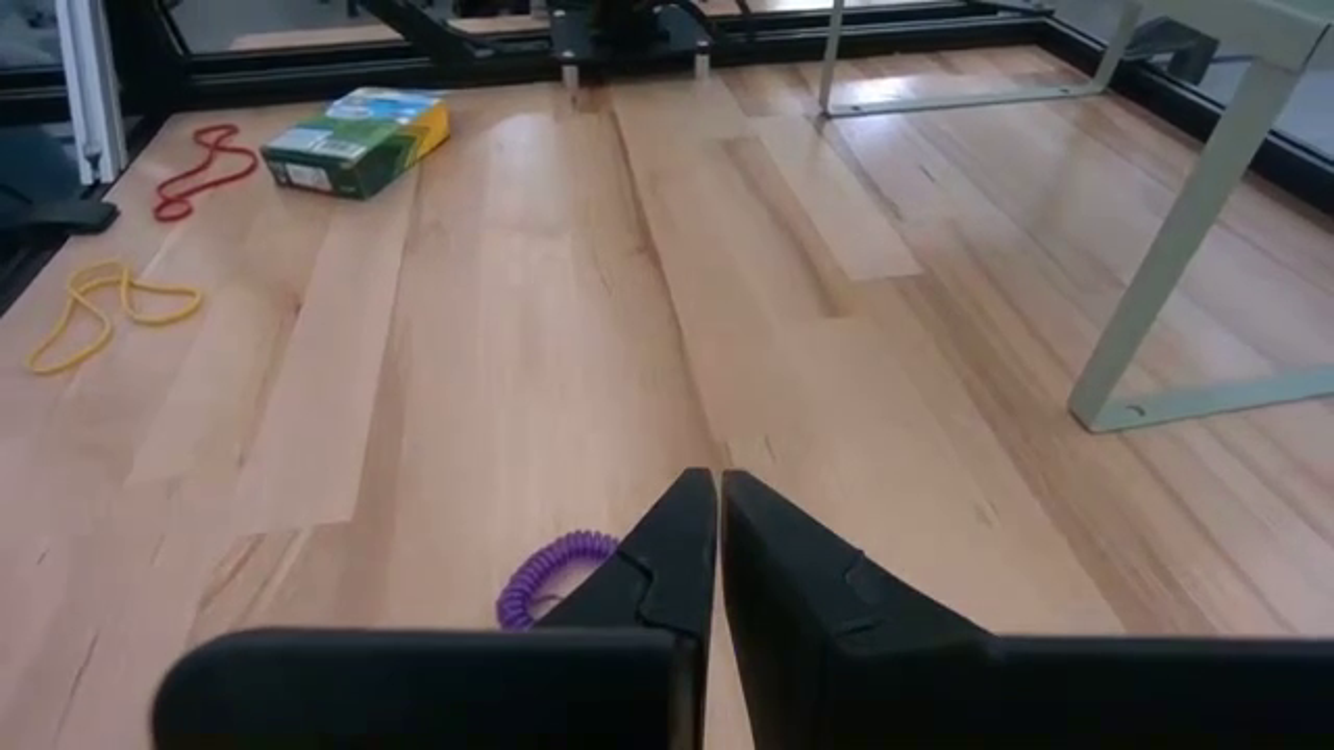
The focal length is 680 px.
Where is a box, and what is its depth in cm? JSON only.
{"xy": [355, 146], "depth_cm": 41.0}
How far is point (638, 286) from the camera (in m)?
0.347
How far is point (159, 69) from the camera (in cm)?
50.0
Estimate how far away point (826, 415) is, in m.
0.281
